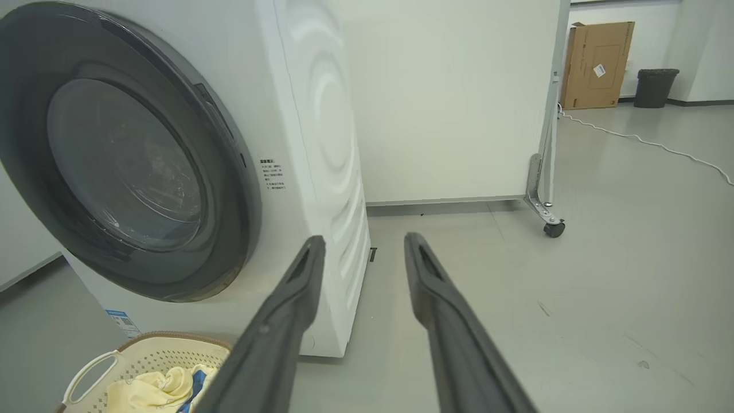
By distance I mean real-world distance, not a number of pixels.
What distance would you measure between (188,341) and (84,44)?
514mm

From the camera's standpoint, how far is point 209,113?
0.34 m

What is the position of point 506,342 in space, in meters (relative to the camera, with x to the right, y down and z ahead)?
(0.297, 0.290, 0.600)

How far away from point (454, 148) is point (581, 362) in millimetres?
676

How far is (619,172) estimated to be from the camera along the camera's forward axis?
124.2cm

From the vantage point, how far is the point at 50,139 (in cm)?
44.0

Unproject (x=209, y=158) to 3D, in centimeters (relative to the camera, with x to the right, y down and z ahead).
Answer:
(-20.6, -6.2, 37.5)

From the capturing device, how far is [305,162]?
427 mm

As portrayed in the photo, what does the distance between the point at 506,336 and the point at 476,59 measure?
2.491 ft

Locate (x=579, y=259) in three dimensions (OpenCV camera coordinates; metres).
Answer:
(0.597, 0.153, 0.791)

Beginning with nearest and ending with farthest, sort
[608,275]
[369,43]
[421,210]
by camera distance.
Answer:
1. [608,275]
2. [369,43]
3. [421,210]

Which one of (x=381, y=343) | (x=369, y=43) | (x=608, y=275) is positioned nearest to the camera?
(x=381, y=343)

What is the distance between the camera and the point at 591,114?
2.23 metres

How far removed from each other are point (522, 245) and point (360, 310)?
53.9 cm

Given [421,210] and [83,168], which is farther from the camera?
[421,210]

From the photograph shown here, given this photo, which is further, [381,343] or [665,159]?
[665,159]

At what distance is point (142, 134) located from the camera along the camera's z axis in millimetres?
452

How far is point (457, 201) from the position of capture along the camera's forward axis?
42.19 inches

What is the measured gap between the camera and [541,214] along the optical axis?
928mm

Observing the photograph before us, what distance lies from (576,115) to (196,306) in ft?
9.18

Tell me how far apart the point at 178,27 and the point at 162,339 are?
56.5 centimetres

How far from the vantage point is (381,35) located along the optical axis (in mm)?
843

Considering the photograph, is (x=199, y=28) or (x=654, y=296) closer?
(x=199, y=28)
